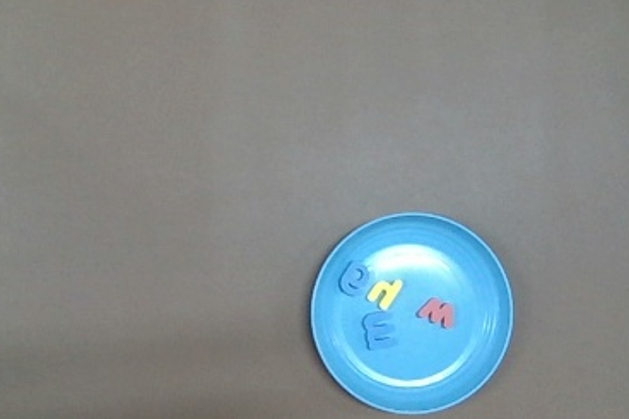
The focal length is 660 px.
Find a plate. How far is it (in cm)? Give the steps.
Pixel: (411, 306)
Edge pixels: (311, 313), (511, 313)
Size in pixels = 511 - 311 = 200 px
Physical size ≈ 19.6 cm
Distance from the camera = focal length · physical size / size in pixels = 660 · 19.6 / 200 = 64.7 cm
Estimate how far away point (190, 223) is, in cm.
66.5
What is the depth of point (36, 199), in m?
0.664
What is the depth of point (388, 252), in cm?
66.2
